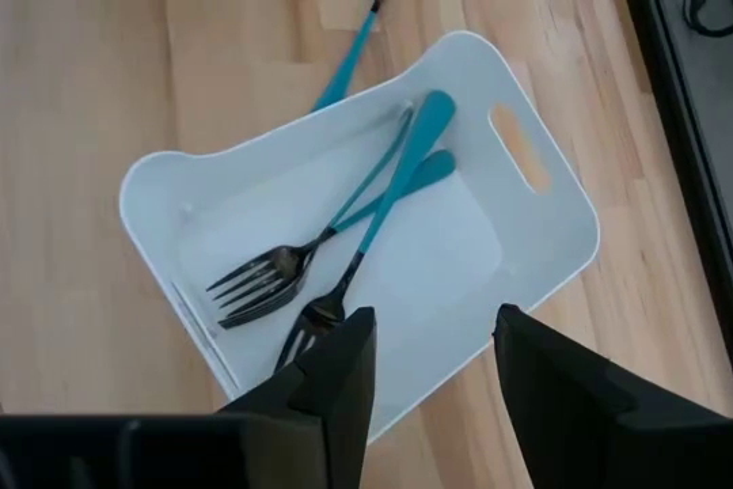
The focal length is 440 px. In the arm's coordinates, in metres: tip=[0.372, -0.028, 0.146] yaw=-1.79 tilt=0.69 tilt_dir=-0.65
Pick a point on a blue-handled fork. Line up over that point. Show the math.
Blue-handled fork: at (322, 317)
Going straight down, the gripper lands at: (330, 343)
Gap right in the image: about -0.007 m
Gap up in the image: about 0.014 m
Image right, in the arm's axes = (cos(yaw), sin(yaw)) = (cos(-1.79), sin(-1.79)) = (-0.217, -0.976)
Image up, in the arm's axes = (-sin(yaw), cos(yaw)) = (0.976, -0.217)
Move = gap right * image right + gap up * image up = -0.007 * (-0.217, -0.976) + 0.014 * (0.976, -0.217) = (0.015, 0.004) m
Goal = tip + move = (0.372, -0.028) + (0.015, 0.004) = (0.387, -0.024) m
Distance to move = sqrt(0.015^2 + 0.004^2) = 0.016 m
Already lined up (within 0.02 m)? 0.016 < 0.02, so yes
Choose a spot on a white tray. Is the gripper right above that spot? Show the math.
White tray: at (485, 243)
Going straight down, the gripper lands at: (330, 343)
Gap right in the image: about 0.100 m
Gap up in the image: about 0.067 m
Image right, in the arm's axes = (cos(yaw), sin(yaw)) = (cos(-1.79), sin(-1.79)) = (-0.217, -0.976)
Image up, in the arm's axes = (-sin(yaw), cos(yaw)) = (0.976, -0.217)
Move = gap right * image right + gap up * image up = 0.100 * (-0.217, -0.976) + 0.067 * (0.976, -0.217) = (0.044, -0.112) m
Goal = tip + move = (0.372, -0.028) + (0.044, -0.112) = (0.416, -0.140) m
Distance to move = sqrt(0.044^2 + (-0.112)^2) = 0.120 m
Lined up (within 0.02 m)? 0.120 >= 0.02, so no
